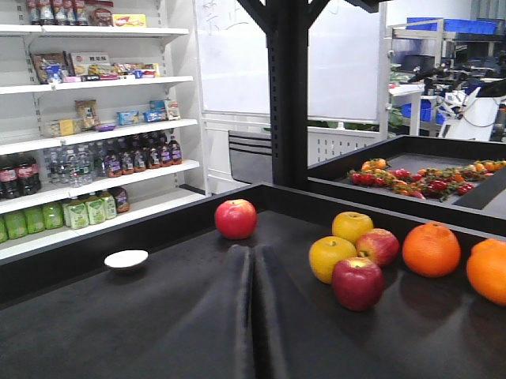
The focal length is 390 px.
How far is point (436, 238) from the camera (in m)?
0.666
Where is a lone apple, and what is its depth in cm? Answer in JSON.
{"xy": [235, 218], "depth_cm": 84.9}
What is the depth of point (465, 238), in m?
0.700
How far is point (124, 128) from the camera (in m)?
2.533
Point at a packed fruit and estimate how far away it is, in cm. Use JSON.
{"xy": [371, 248], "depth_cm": 71.7}
